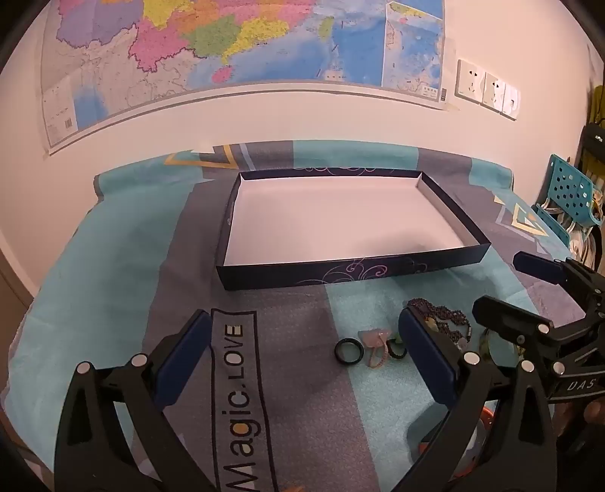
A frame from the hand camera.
[request] The surface at column 236, row 69 is how far from the camera in centimetres? Digits only.
[reply] 29.3
[request] For this image, is the camera closer to the surface at column 165, row 84 or not, when compared with the surface at column 166, row 274? Write 1 for yes and 0 for no.
[reply] 0
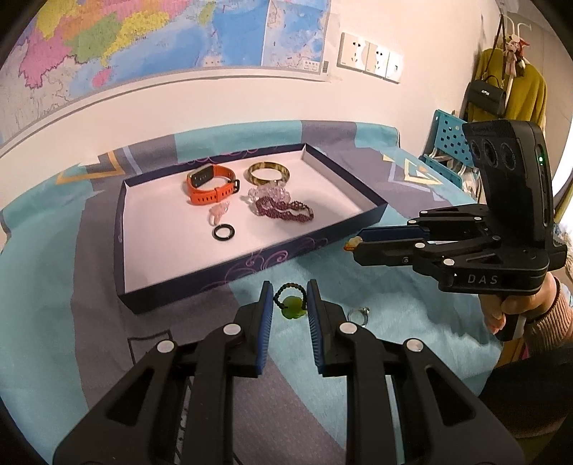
[request] The surface at column 401, row 309 is how far from the camera in centimetres? Digits only.
[reply] 18.3
[request] For this image, is the camera closer to the surface at column 206, row 255 or not, when compared with the surface at column 322, row 144? Write 1 for yes and 0 for no.
[reply] 1
